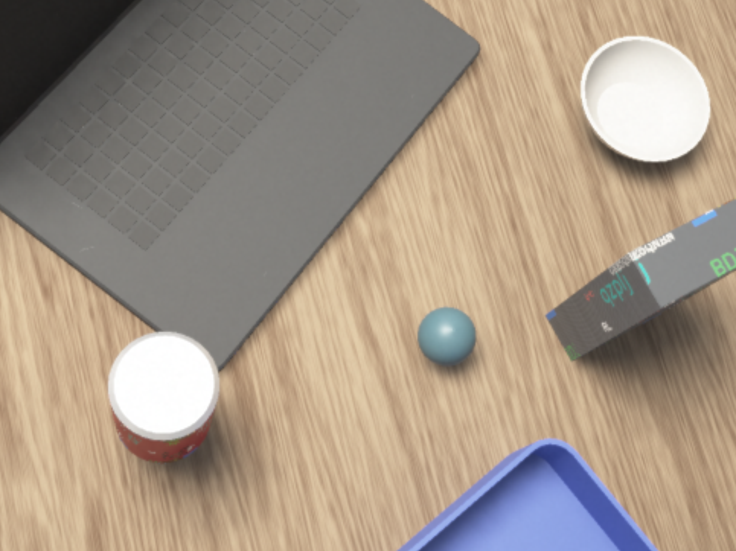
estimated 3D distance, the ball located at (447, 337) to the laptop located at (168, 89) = 27.8 centimeters.
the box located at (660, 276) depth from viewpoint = 71.4 centimeters.
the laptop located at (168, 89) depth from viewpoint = 85.2 centimeters.
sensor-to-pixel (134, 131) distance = 83.8 centimeters.
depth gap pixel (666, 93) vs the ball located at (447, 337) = 12.4 centimeters.
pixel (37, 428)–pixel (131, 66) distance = 27.5 centimeters.
